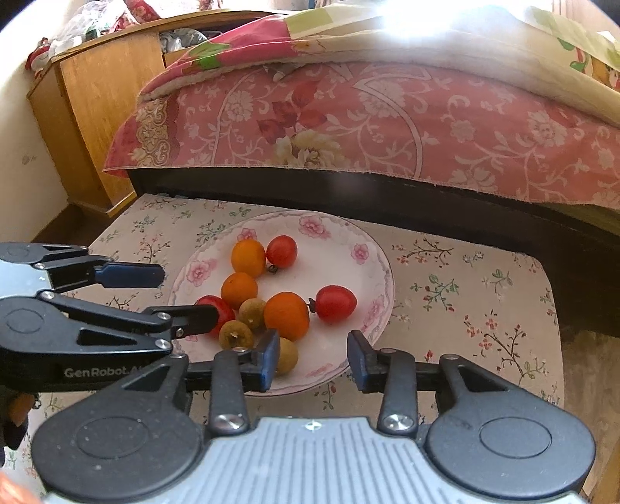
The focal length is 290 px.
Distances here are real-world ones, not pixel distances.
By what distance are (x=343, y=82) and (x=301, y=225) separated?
0.496 feet

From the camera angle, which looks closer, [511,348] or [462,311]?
[511,348]

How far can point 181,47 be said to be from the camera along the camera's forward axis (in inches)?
27.03

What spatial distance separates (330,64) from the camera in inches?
9.39

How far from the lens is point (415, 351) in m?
0.201

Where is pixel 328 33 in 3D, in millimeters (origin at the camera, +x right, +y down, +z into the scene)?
(15, -229, 212)

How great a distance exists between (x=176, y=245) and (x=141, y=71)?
0.722 meters

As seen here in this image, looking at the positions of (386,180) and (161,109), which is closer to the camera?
(386,180)

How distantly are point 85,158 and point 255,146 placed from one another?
665mm

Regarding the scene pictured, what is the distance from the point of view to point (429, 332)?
210mm

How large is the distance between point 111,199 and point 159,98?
19.84 inches

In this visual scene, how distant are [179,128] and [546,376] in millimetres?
500

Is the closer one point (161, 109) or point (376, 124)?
point (376, 124)

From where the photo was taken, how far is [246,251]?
0.249 meters

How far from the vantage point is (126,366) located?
97mm

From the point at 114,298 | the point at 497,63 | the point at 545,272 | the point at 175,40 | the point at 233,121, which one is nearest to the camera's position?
the point at 497,63

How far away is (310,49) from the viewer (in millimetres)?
215

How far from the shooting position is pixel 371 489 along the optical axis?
39 mm

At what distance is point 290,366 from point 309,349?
2.9 centimetres

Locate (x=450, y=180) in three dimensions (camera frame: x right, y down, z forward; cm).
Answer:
(13.0, -8.3, 24.0)

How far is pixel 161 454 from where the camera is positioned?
0.137ft

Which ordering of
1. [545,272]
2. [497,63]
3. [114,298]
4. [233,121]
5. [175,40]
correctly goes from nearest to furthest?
[497,63] → [545,272] → [114,298] → [233,121] → [175,40]

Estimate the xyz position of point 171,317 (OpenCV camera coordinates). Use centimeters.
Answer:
(-7.4, 2.5, 13.8)
